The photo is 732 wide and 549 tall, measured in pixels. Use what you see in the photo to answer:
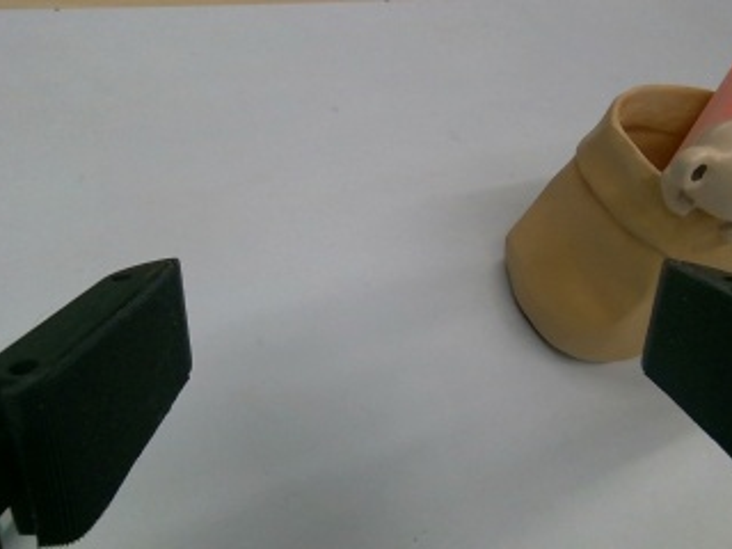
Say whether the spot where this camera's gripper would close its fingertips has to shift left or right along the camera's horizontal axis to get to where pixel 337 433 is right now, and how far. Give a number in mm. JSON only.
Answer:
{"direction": "left", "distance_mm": 23}

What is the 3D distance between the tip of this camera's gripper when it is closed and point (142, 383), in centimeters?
6.1

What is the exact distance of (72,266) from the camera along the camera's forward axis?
0.585ft

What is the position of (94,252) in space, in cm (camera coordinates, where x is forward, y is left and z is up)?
(18.3, 9.8, 0.8)

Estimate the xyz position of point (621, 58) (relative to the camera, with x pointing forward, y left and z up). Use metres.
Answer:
(0.347, -0.183, 0.155)

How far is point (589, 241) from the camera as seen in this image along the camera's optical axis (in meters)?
0.158

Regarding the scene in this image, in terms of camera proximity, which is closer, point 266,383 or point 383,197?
point 266,383

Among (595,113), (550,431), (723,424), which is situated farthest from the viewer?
(595,113)

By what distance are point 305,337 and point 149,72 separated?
0.552 feet

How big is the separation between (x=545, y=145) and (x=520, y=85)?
0.057 m

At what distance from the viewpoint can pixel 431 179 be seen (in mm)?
235

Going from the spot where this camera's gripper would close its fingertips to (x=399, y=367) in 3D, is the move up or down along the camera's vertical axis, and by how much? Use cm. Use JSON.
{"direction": "down", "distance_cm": 3.1}

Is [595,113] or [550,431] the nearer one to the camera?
[550,431]

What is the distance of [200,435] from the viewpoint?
0.151 metres

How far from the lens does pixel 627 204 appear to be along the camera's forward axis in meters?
0.142

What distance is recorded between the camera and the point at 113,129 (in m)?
0.223

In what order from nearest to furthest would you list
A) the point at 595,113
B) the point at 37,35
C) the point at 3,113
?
the point at 3,113 < the point at 37,35 < the point at 595,113

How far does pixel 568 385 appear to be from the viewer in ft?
0.590

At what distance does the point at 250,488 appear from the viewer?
0.472ft

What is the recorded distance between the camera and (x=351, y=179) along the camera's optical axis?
8.93 inches

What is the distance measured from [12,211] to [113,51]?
113 mm

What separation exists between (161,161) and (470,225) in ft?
0.450

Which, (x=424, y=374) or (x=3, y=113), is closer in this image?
(x=424, y=374)

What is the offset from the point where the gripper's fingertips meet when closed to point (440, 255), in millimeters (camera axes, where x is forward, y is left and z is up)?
(97, -17, 10)

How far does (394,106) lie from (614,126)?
0.142 metres

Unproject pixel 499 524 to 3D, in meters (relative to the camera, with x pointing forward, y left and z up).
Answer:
(0.147, -0.040, -0.076)

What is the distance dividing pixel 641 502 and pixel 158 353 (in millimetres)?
158
